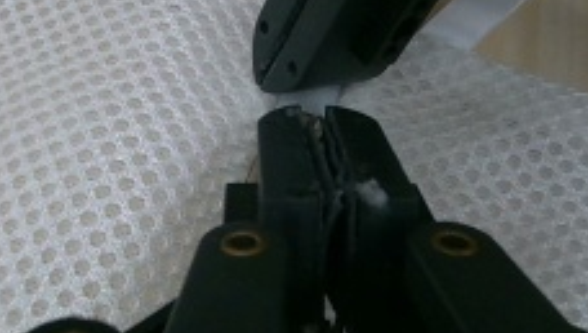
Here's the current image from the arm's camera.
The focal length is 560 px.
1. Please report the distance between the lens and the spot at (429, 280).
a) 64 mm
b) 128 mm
a
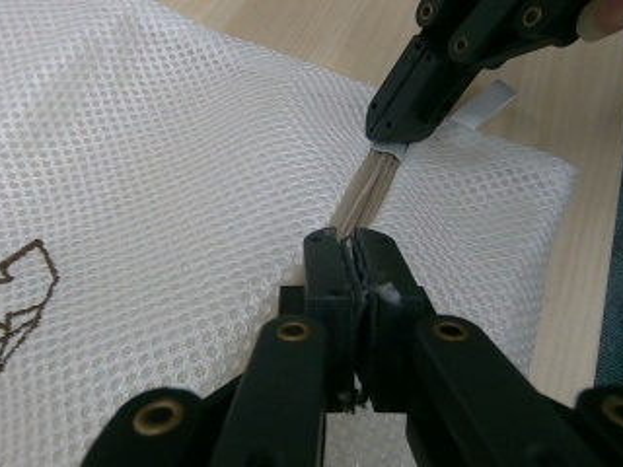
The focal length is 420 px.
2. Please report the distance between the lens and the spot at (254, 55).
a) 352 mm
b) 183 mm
b
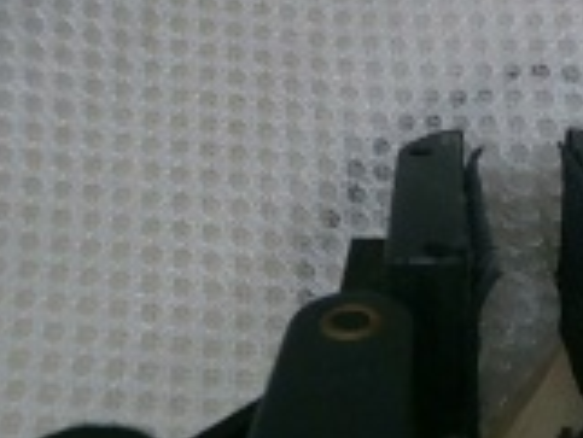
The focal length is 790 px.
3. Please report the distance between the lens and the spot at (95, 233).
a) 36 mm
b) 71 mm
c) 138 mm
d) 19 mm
c
